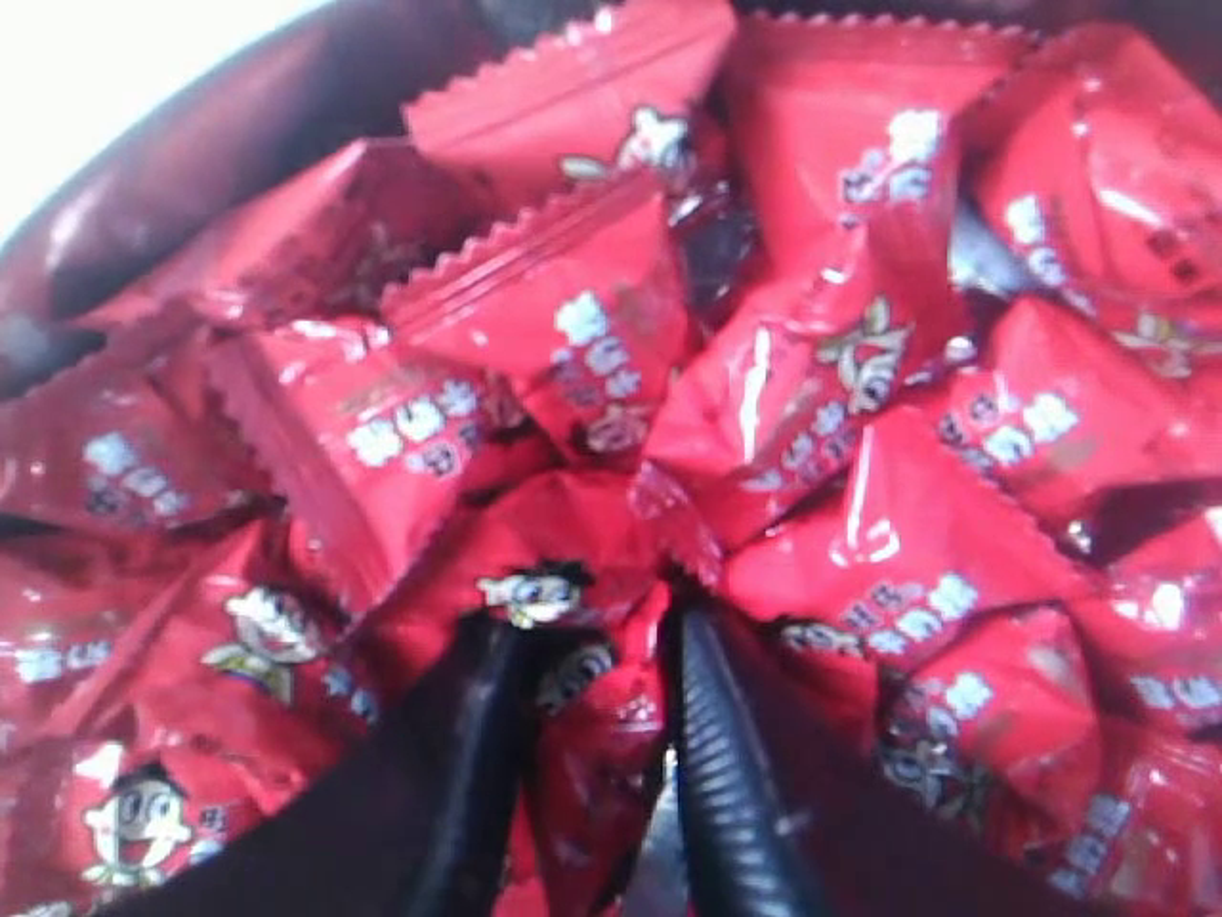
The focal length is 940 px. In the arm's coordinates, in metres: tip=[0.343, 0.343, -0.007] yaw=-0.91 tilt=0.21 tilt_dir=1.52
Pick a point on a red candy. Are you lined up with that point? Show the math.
Red candy: pixel (600, 100)
Spot straight below the gripper: (604, 668)
Error right in the image ~ 0.000 m
Error up in the image ~ 0.067 m
Image right, in the arm's axes = (cos(yaw), sin(yaw)) = (cos(-0.91), sin(-0.91)) = (0.614, -0.790)
Image up, in the arm's axes = (-sin(yaw), cos(yaw)) = (0.790, 0.614)
Move = error right * image right + error up * image up = 0.000 * (0.614, -0.790) + 0.067 * (0.790, 0.614) = (0.053, 0.041) m
New position = tip + move = (0.343, 0.343) + (0.053, 0.041) = (0.396, 0.384) m
Distance to move = sqrt(0.053**2 + 0.041**2) = 0.067 m
Lined up (within 0.02 m)? 0.067 >= 0.02, so no
